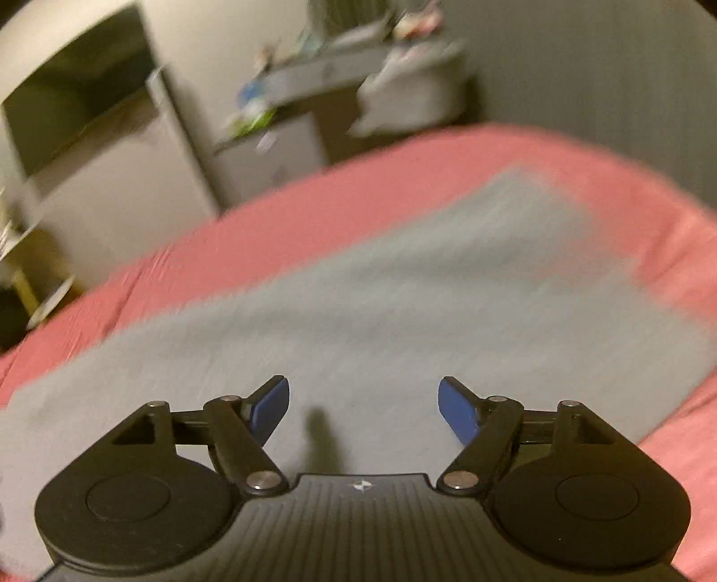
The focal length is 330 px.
[request] Where along the depth axis is the pink bedspread at pixel (604, 165), counting from the camera (metres)? Reply in plain English.
[reply] 0.297 m from the camera.
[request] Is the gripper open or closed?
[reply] The gripper is open.
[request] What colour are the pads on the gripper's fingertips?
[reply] The fingertip pads are blue.
[request] Is the point at (530, 126) further back in the scene than the spot at pixel (403, 295)?
[reply] yes
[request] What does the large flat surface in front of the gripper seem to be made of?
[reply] Soft fabric
